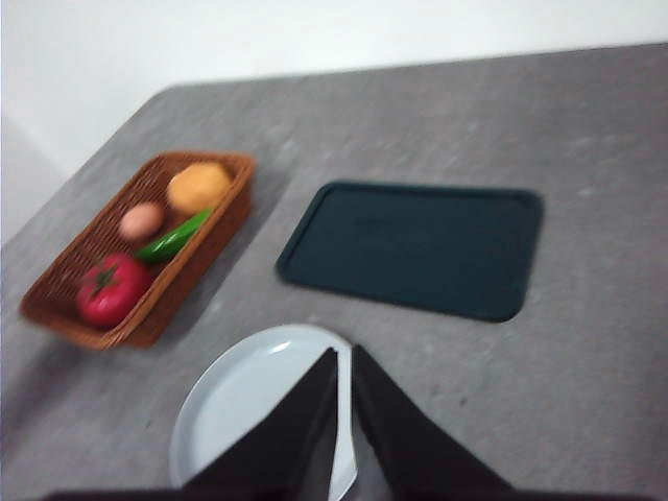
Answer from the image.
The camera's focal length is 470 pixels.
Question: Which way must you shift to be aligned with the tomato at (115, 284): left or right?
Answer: Left.

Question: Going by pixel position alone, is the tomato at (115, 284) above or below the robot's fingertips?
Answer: Above.

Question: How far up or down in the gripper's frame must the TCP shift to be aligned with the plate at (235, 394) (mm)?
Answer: Down by 218 mm.

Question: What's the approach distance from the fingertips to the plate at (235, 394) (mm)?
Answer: 264 mm.

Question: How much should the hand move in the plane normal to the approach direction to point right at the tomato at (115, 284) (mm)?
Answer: Left by 236 mm, then down by 140 mm.

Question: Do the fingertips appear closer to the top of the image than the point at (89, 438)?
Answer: Yes.

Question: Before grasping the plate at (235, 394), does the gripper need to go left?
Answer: Yes.

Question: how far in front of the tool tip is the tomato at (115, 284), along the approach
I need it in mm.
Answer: 342 mm.

